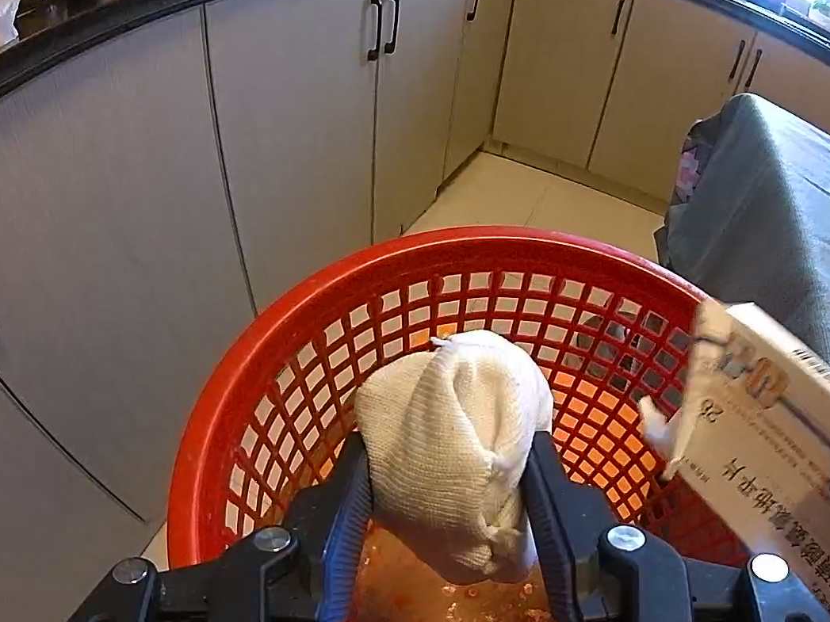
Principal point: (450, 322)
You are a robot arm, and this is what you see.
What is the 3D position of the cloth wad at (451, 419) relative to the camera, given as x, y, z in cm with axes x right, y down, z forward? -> (0.0, 2.0, 9.8)
